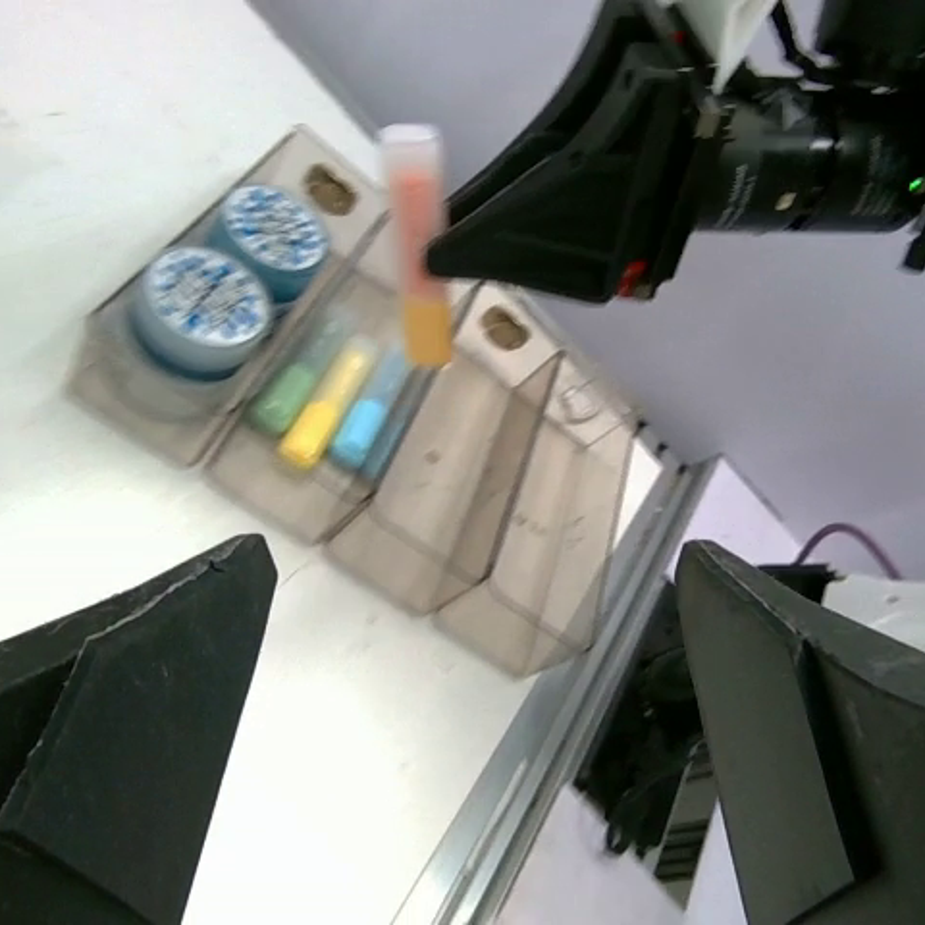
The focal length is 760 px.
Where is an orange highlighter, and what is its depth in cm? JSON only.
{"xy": [411, 149], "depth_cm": 28.3}
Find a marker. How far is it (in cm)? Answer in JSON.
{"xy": [309, 438], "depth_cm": 44.1}
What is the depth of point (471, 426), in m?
0.56
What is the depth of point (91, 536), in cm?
36.2
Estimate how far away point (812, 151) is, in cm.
28.0
